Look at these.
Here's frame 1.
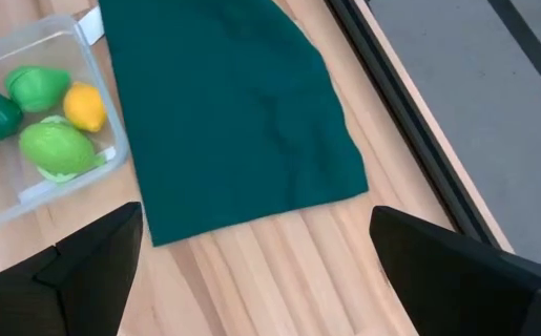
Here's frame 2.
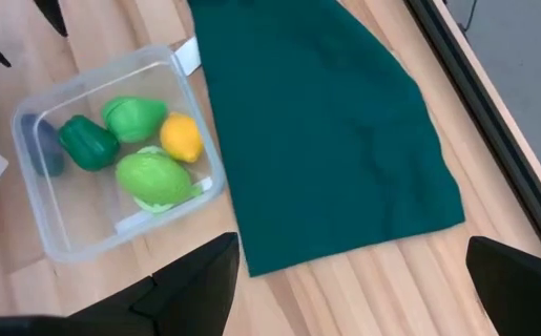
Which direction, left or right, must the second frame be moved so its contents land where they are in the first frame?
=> Left
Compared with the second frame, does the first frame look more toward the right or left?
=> Right
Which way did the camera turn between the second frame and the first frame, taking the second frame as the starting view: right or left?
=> Right
